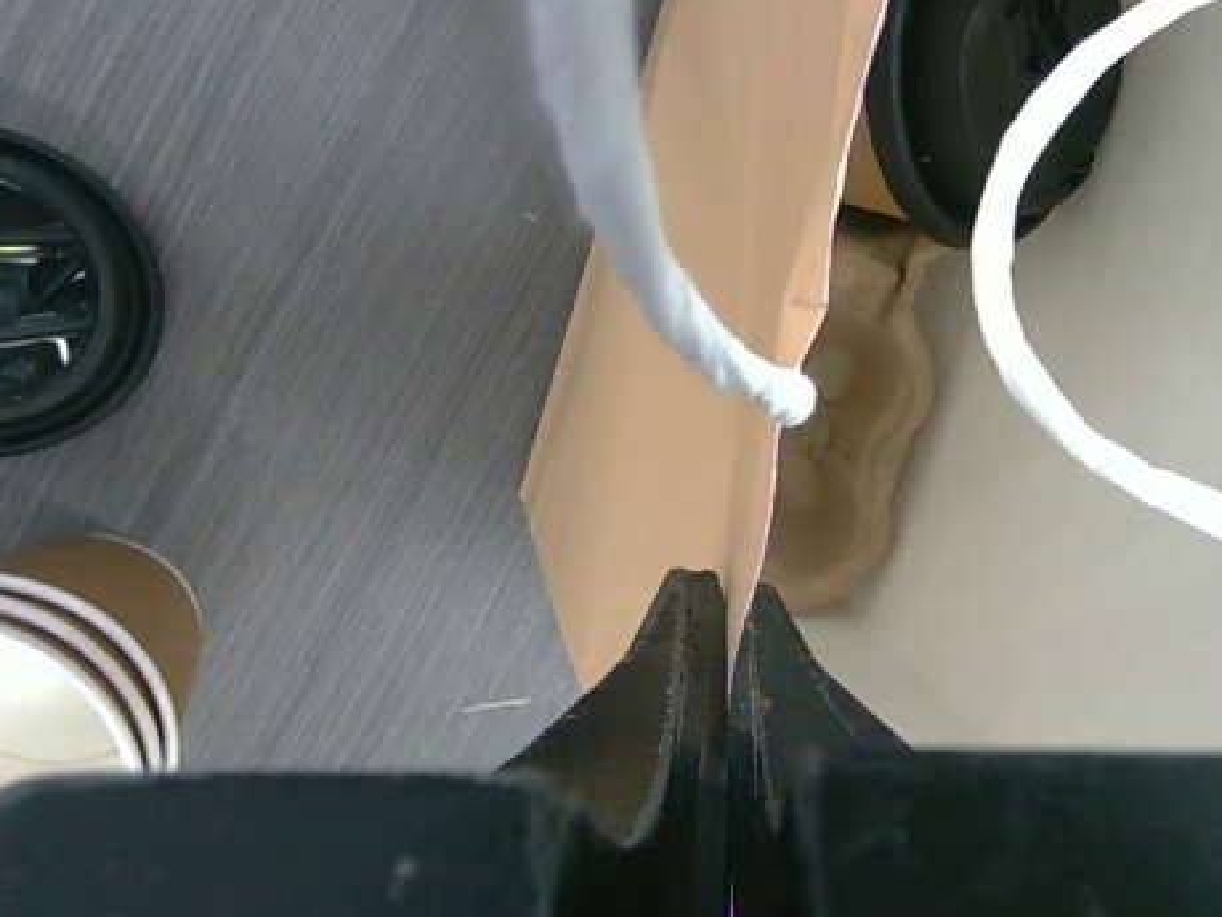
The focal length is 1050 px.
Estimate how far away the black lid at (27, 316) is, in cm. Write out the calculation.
True span ~ 8.4 cm
Edge pixels: (27, 139), (27, 450)
Span in pixels = 450 - 139 = 311 px
Distance from the camera = focal length * true span / span in pixels = 1050 * 8.4 / 311 = 28.4 cm
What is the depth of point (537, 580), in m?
0.364
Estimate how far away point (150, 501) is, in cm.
32.6
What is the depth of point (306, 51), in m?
0.315
